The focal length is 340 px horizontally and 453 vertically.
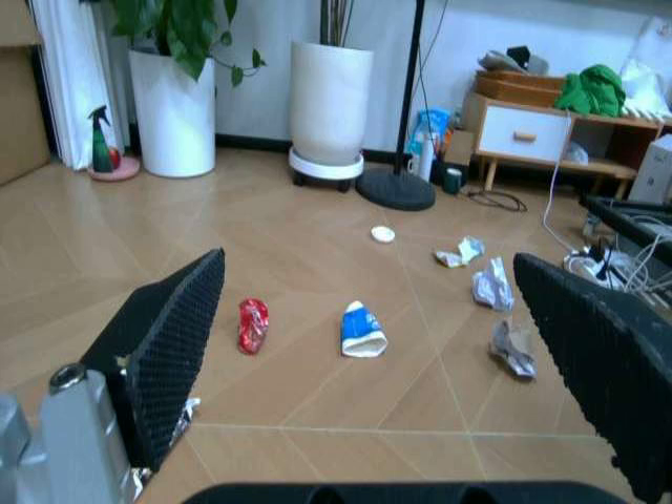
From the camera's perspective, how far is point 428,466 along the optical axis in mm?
656

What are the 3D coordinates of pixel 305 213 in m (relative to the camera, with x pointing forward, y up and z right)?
(1.476, 0.129, -0.124)

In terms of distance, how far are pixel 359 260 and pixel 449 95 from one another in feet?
4.290

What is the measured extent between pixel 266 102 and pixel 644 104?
2.226 metres

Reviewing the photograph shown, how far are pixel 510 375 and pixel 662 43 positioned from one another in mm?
2267

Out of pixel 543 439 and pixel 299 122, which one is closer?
pixel 543 439

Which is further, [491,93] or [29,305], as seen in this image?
[491,93]

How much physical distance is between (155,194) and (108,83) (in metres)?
0.506

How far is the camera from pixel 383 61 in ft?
6.561

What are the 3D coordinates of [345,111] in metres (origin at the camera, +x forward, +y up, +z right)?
(1.561, 0.490, 0.058)

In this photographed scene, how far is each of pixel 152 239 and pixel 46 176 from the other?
723 mm

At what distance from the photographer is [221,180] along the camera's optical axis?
1.672 m

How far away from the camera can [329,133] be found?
5.174ft

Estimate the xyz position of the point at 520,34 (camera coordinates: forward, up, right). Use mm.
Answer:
(1997, 979, 1116)

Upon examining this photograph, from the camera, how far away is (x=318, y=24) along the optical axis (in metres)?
1.903

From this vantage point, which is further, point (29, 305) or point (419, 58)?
point (419, 58)

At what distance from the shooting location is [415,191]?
1715 mm

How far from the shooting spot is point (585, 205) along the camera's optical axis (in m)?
1.550

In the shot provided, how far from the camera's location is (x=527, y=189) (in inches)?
82.32

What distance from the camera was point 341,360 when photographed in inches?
33.26

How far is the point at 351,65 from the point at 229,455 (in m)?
1.283

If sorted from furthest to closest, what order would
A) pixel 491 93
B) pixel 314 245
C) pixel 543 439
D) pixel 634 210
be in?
pixel 491 93 → pixel 634 210 → pixel 314 245 → pixel 543 439

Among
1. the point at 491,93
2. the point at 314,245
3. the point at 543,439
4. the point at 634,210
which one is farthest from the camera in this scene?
the point at 491,93
